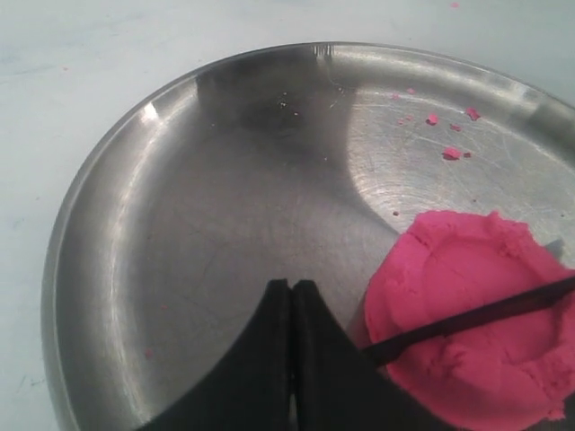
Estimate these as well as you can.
[request] The blade near x=485, y=314 or the plate near x=225, y=180: which one is farther away from the camera?
[reply] It would be the plate.
[request] In this picture, how far from the camera is the dough near x=458, y=270? Report lengths in cm. A rough figure will do.
[reply] 14 centimetres from the camera.
[request] What's the distance to the spot at pixel x=207, y=18 from the camera position? Report lengths in cm. A rough figure will do.
[reply] Close to 28 centimetres.
[request] Is the spot at pixel x=245, y=121 nearer to the point the photo was taken from than the spot at pixel x=16, y=318? True or false?
[reply] false
[request] What is the depth value of the spot at pixel x=128, y=162? Report lengths in cm. A rough figure will do.
[reply] The depth is 17 centimetres.
